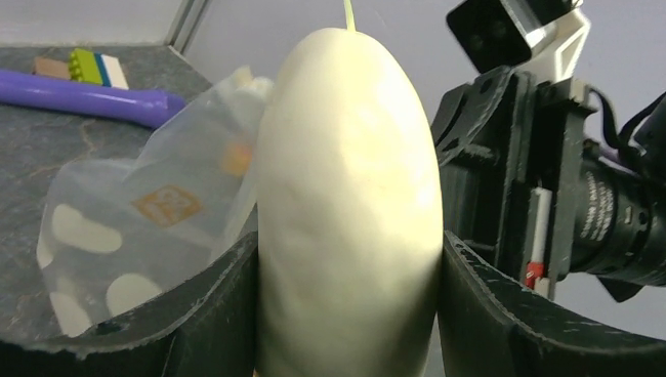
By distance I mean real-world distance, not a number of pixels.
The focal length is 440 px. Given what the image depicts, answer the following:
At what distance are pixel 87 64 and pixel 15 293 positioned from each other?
29.8cm

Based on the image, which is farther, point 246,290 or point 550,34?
point 550,34

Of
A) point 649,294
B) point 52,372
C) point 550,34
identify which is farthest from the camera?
point 649,294

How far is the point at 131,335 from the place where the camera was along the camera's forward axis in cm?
7.1

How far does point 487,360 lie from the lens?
8.4 cm

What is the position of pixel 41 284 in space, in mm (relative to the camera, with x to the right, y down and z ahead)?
(-226, 75, 354)

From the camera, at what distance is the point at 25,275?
35.3cm

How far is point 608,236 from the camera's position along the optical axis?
0.620 feet

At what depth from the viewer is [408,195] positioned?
4.26 inches

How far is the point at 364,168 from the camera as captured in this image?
10.4 centimetres

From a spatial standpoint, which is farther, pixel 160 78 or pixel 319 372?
pixel 160 78

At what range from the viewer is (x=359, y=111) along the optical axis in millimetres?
105

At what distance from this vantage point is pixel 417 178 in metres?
0.110

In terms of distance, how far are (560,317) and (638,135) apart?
0.173 metres

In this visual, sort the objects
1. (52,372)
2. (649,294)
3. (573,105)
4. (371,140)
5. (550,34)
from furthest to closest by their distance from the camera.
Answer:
(649,294) → (550,34) → (573,105) → (371,140) → (52,372)

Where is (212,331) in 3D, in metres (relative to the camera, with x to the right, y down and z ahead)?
(-0.023, 0.028, 0.087)

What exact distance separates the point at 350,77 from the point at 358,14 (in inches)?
22.94

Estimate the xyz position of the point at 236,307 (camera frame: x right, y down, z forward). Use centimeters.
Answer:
(-2.2, 2.7, 10.3)

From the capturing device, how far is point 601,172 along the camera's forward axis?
0.633 feet

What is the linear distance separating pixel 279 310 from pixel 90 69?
1.711 feet

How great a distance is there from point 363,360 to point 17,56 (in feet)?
1.911

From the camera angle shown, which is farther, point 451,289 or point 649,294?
point 649,294

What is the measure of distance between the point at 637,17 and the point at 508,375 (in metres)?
0.594
